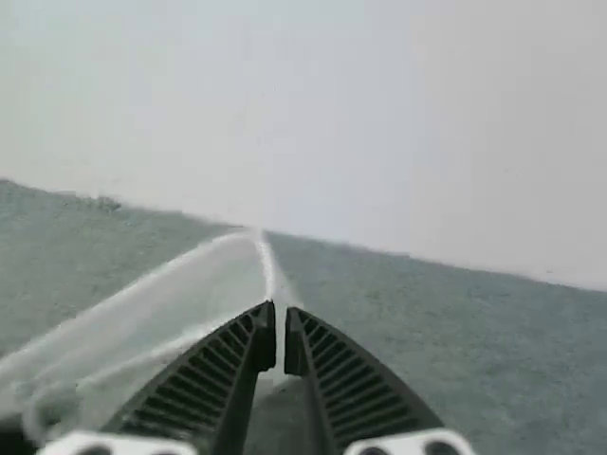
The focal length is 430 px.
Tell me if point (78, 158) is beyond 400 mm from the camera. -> Yes.
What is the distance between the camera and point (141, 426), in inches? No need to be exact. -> 3 in.
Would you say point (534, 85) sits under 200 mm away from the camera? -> No.
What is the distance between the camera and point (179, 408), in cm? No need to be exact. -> 9 cm.
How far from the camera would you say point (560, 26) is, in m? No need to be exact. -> 0.37 m.
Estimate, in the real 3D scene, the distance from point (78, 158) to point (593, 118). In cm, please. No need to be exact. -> 64 cm.
